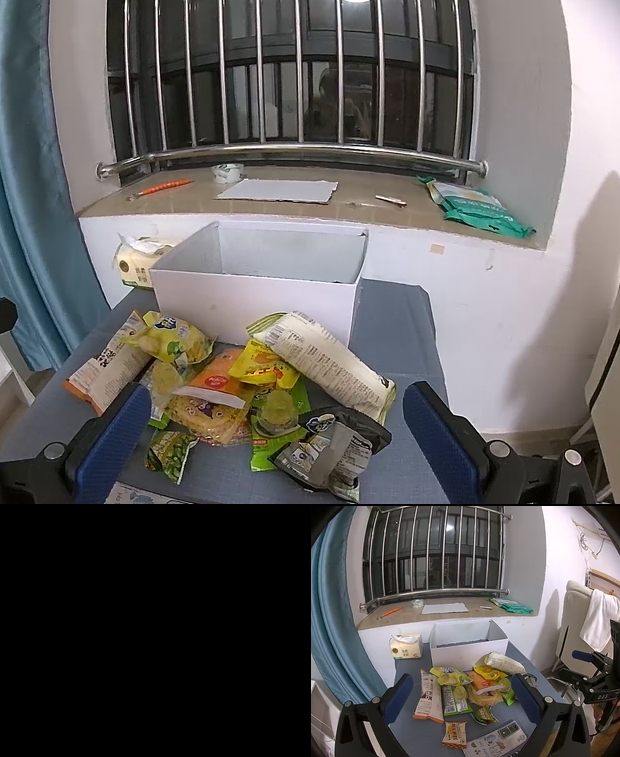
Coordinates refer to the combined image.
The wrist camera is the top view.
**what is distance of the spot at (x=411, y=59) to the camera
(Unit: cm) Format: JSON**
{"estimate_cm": 81.1}

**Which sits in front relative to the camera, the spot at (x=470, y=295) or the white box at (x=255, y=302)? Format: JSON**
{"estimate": "white box at (x=255, y=302)"}

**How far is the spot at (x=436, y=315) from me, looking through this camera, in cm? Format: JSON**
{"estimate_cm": 62.8}

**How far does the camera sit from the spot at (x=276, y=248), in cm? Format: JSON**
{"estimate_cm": 56.9}

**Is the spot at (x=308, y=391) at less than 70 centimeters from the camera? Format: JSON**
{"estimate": true}

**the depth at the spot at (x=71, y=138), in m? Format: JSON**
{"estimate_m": 0.643}

